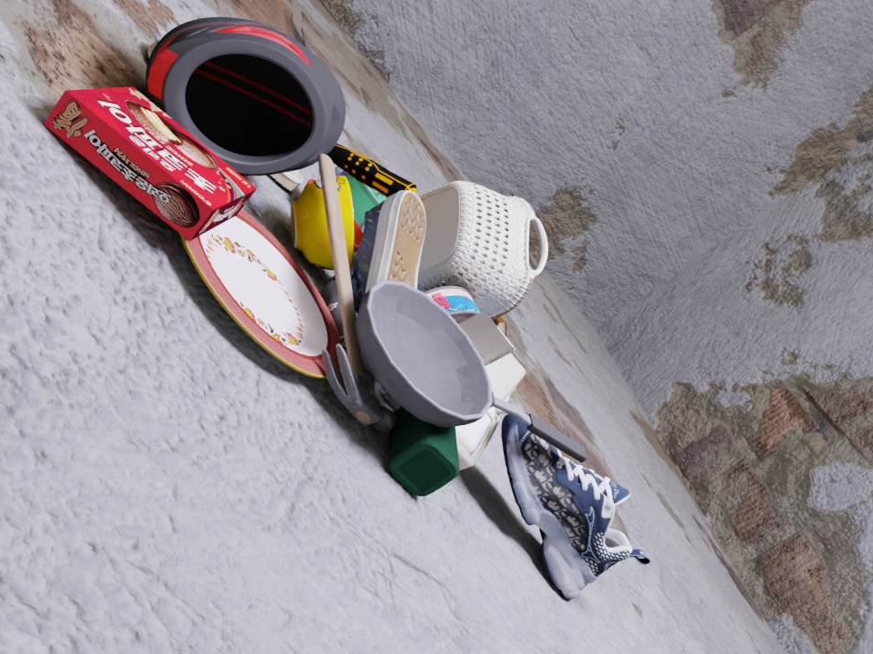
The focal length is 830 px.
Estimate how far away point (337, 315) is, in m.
0.942
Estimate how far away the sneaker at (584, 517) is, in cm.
105.1
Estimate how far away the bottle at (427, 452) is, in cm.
90.1
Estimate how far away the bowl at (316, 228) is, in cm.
102.8
